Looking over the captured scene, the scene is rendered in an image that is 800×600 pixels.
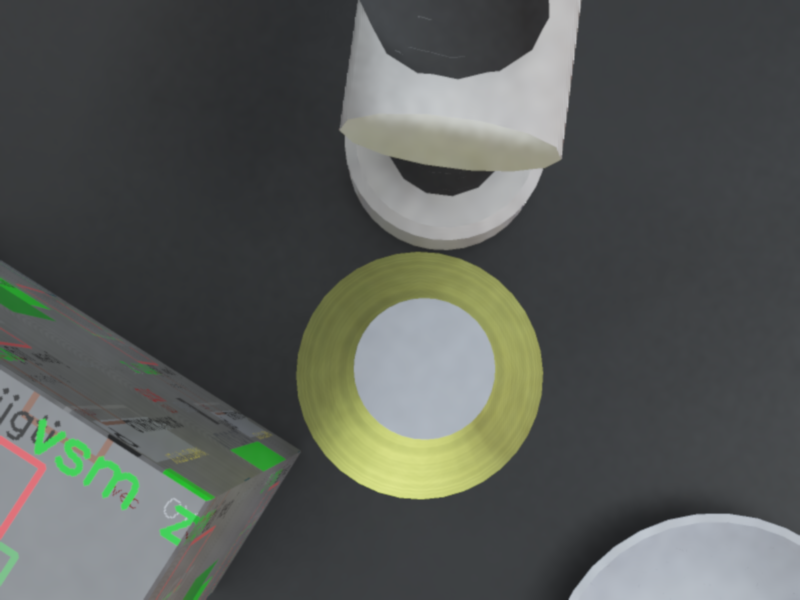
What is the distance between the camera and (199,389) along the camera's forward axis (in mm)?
422

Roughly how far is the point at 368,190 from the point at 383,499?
11.8cm

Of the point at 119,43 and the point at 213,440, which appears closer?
the point at 213,440

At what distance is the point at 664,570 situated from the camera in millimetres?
420

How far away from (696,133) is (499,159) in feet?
0.580

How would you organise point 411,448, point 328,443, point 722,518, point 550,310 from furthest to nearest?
point 550,310 → point 722,518 → point 328,443 → point 411,448

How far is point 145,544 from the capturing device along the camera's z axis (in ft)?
0.735

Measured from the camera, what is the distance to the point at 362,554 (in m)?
0.428

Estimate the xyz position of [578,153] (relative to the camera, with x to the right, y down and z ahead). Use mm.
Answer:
(70, -57, 442)

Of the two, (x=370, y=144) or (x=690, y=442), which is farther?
(x=690, y=442)

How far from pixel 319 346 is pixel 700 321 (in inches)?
7.94

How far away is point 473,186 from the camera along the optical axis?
0.398 meters

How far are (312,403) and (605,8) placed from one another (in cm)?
23.5

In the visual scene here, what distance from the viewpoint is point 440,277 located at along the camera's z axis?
28.5 centimetres

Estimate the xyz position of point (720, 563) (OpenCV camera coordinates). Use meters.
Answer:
(0.120, 0.098, 0.421)

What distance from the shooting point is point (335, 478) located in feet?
1.413

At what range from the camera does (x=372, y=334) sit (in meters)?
0.240
